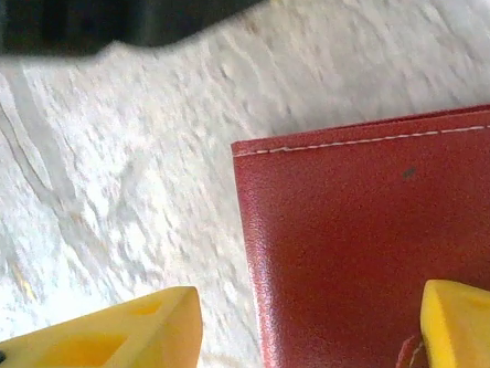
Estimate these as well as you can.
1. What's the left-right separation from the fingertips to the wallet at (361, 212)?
0.011m right
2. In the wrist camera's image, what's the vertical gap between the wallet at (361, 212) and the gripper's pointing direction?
0.015m up
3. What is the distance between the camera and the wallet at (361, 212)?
about 0.099m
